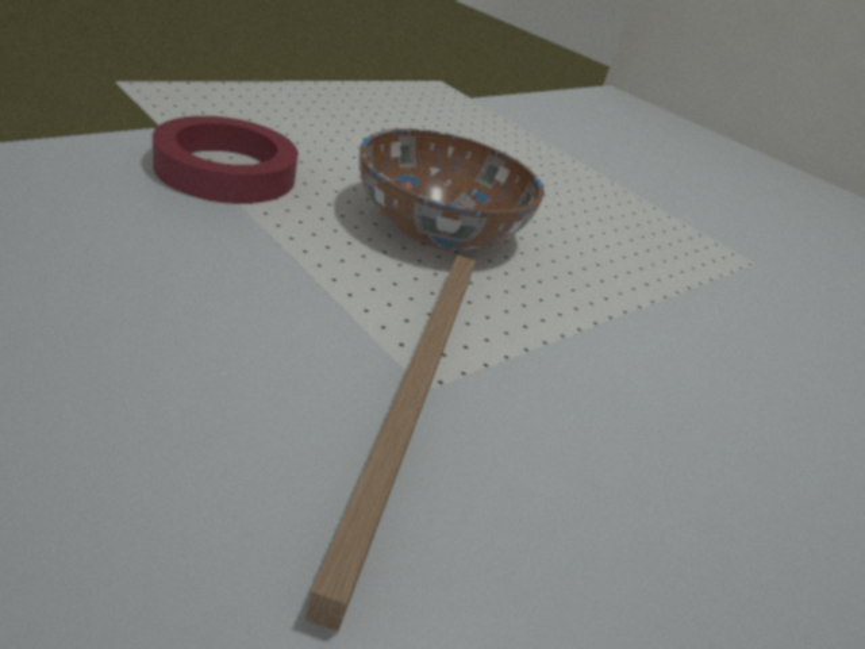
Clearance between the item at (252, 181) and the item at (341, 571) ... 0.151 m
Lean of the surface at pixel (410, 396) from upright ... 90°
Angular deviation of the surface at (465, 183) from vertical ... 41°
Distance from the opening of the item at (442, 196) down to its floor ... 0.049 m
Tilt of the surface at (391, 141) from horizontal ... 83°
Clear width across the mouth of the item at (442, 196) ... 0.137 m
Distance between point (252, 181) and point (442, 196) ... 0.164 m
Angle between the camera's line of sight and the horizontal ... 34°
